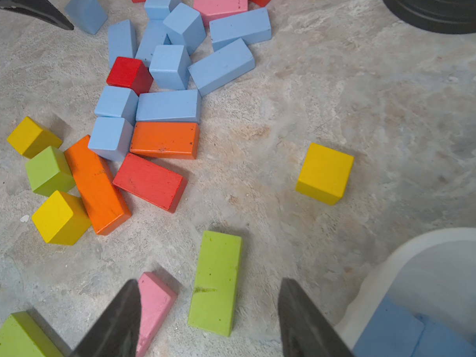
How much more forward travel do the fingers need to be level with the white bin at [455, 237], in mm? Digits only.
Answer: 33
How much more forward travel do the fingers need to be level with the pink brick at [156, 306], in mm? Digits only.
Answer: 59
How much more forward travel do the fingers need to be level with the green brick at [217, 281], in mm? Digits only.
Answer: 64
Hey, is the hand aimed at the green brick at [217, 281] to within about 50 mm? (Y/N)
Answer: N
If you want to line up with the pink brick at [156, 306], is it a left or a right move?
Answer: left
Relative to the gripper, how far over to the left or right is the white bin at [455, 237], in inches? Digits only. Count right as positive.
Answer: 4.6
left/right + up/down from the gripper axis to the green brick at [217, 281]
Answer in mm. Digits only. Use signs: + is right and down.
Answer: (5, 81)
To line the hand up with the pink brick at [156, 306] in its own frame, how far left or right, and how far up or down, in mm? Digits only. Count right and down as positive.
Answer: (-40, 99)
